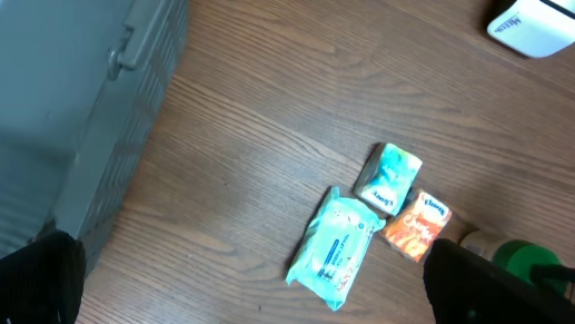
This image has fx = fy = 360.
Robot, how far are your fingertips from the grey plastic basket seen at (x=41, y=8)?
A: 87 cm
B: 169 cm
C: 45 cm
Answer: C
